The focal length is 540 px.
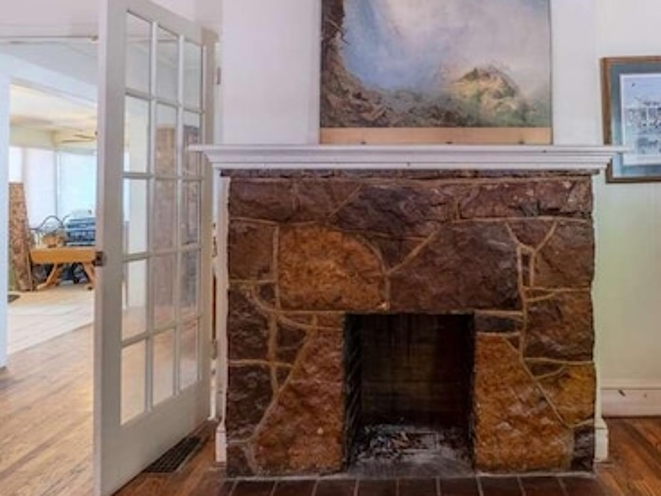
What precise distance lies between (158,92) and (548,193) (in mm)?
1718

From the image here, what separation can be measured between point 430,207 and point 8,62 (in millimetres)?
3402

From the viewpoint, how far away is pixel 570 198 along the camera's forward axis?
1.97 m

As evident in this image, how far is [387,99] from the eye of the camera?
85.1 inches

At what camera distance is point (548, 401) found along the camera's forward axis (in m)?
2.03

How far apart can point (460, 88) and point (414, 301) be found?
88 centimetres

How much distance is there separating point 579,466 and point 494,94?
1.52 m

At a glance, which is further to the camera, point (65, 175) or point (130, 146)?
point (65, 175)

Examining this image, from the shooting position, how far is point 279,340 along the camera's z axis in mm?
2187

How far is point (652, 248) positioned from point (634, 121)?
0.65m

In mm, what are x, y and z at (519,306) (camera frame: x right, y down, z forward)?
(746, 230, 2033)

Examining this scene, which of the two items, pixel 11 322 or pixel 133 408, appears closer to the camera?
pixel 133 408

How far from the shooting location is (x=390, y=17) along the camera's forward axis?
7.05 feet

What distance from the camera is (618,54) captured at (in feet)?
8.09

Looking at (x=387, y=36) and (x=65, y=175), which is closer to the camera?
(x=387, y=36)

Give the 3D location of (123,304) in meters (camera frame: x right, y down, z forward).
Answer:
(-0.80, 0.22, 2.31)

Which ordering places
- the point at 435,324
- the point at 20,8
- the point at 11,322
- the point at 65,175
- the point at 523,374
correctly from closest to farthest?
the point at 523,374 → the point at 435,324 → the point at 20,8 → the point at 11,322 → the point at 65,175

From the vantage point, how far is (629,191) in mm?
2492

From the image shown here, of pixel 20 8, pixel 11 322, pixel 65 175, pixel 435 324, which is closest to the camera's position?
pixel 435 324

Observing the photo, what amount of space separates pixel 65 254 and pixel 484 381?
681 cm

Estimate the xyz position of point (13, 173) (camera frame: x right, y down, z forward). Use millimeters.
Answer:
(-4588, -1126, 8805)

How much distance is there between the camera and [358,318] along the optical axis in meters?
2.41

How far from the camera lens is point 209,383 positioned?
2.84 metres
